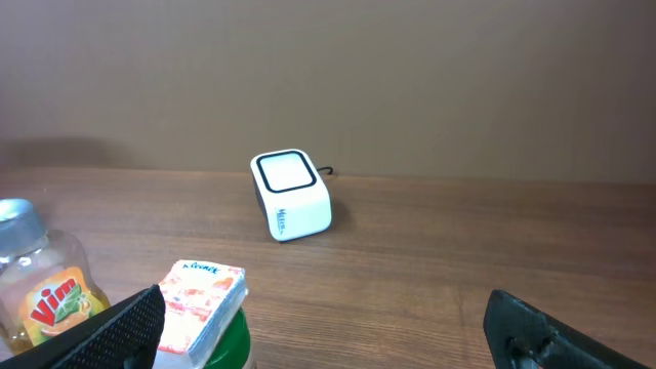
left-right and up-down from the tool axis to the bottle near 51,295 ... left: 0.19 meters, down: 0.10 meters
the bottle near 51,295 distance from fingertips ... 0.24 meters
